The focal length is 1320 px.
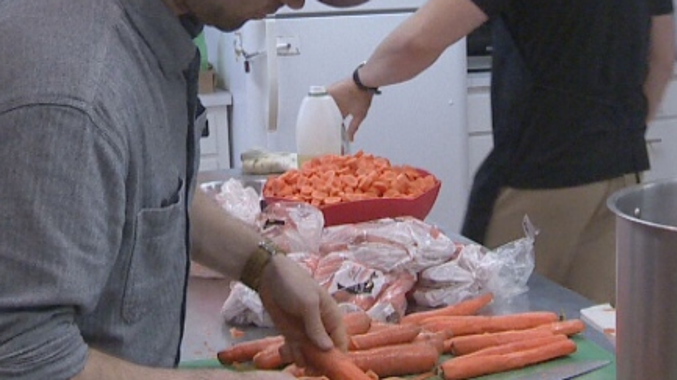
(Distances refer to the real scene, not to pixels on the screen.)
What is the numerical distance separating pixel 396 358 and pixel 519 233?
1.19 metres

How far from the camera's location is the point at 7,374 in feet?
3.97

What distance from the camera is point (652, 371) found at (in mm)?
1250

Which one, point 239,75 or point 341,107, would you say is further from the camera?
point 239,75

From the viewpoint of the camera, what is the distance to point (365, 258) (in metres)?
2.14

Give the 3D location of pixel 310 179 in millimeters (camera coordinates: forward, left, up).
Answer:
(2595, 53, 21)

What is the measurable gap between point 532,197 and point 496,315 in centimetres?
85

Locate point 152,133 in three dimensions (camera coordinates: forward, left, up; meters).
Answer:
(1.35, 0.18, 0.06)

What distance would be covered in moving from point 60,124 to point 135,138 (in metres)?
0.11

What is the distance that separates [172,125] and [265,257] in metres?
0.35

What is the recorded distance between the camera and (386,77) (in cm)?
291

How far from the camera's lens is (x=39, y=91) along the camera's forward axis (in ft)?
3.97

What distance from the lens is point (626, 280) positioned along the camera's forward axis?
50.6 inches

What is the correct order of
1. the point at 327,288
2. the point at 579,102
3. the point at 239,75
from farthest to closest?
the point at 239,75 > the point at 579,102 > the point at 327,288

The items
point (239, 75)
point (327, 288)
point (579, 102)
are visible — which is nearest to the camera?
point (327, 288)

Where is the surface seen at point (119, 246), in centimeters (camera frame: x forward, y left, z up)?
(130, 21, -5)

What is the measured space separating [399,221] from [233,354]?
0.54 metres

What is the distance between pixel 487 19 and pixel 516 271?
0.83m

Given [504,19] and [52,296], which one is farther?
[504,19]

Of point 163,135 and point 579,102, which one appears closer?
point 163,135

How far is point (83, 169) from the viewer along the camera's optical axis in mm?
1205

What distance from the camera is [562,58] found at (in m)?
2.80

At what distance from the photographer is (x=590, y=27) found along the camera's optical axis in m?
2.78
